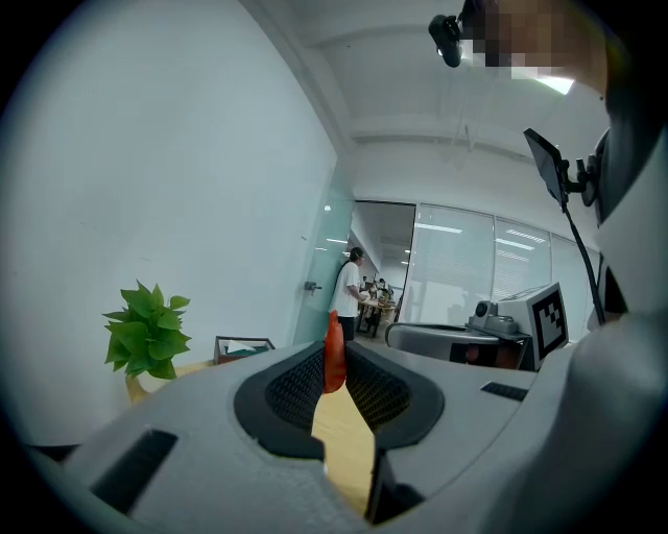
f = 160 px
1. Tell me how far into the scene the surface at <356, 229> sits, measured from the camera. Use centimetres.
approx. 313.3 centimetres
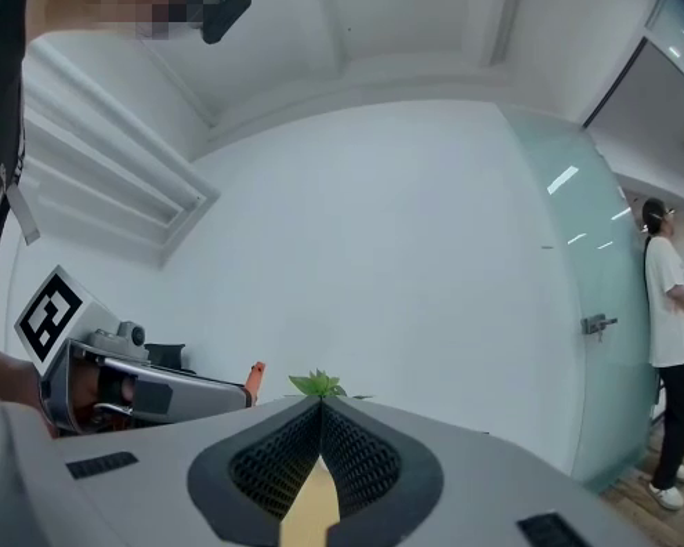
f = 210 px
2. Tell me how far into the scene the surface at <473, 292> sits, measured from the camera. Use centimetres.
approx. 83.3 centimetres
